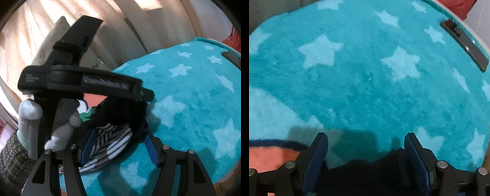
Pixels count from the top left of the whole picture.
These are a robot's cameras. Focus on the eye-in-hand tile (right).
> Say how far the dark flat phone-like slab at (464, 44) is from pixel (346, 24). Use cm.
approx 27 cm
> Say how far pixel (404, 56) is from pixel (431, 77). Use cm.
approx 5 cm
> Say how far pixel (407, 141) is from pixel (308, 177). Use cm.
approx 7 cm
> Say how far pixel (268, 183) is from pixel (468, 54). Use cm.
approx 38 cm
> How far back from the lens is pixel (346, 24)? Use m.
Approximately 0.20 m.
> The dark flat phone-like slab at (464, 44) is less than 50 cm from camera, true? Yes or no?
Yes.
